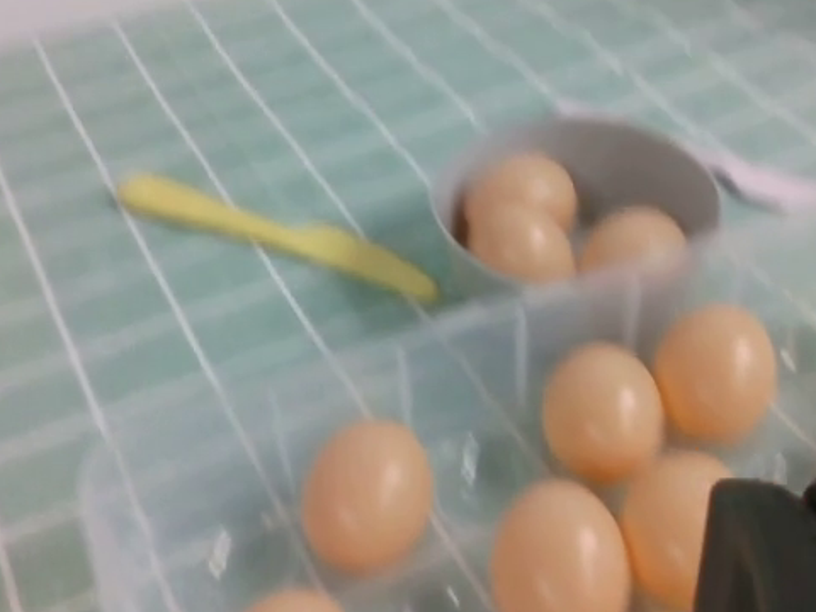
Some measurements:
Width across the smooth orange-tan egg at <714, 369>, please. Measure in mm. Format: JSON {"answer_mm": 42}
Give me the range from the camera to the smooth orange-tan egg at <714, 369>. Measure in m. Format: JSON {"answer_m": 0.371}
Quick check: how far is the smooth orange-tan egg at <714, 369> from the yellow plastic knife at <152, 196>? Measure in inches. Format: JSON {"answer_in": 12.4}
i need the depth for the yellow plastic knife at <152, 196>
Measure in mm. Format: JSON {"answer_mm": 550}
